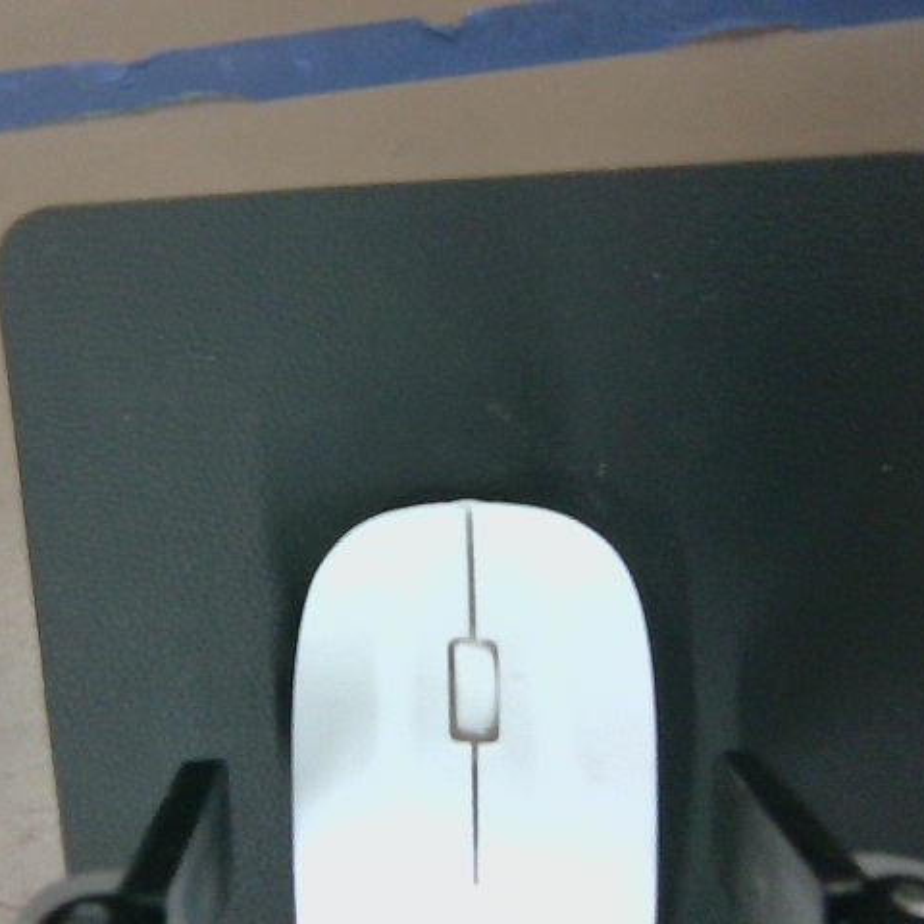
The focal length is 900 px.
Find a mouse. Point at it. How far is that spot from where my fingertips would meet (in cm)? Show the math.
Where the fingertips would meet: at (466, 784), depth ≈ 16.0 cm
Mouse: at (476, 717), depth ≈ 14.1 cm
Ahead = object depth − fingertip depth = 14.1 − 16.0 = -1.9 cm
Right of the fingertips ≈ 0.0 cm
Down from the fingertips ≈ -1.8 cm
Total distance = √(ahead² + right² + down²) = √((-1.9)² + 0.0² + (-1.8)²) = 2.6 cm
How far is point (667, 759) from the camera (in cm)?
16.3
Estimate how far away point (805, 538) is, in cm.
15.7
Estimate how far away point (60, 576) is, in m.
0.161
